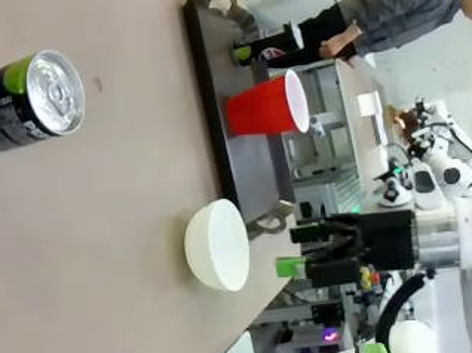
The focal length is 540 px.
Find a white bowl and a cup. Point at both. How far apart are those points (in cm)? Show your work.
White bowl: pixel (217, 236), depth: about 61.7 cm
Cup: pixel (273, 107), depth: about 77.5 cm
Gap in the image plane: about 18.6 cm
Depth gap = 77.5 - 61.7 = 15.8 cm
Total distance = sqrt(gap in the image plane^2 + depth gap^2) = sqrt(18.6^2 + 15.8^2) = 24.4 cm
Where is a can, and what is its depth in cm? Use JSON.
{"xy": [25, 103], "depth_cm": 28.2}
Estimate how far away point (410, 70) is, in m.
4.024
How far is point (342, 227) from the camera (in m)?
0.651
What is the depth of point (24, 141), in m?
0.304
